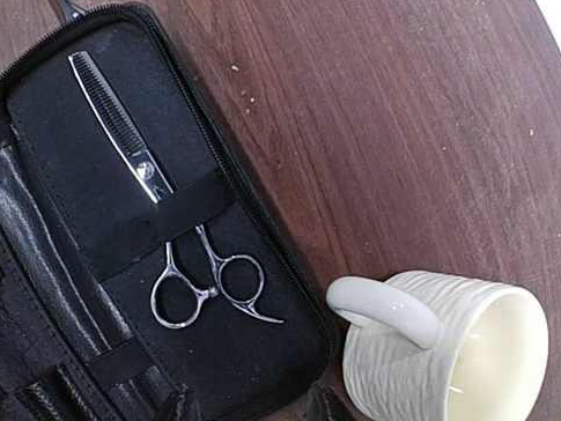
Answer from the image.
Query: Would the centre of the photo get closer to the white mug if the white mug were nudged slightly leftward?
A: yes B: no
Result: A
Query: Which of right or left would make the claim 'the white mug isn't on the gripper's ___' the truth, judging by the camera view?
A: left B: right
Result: A
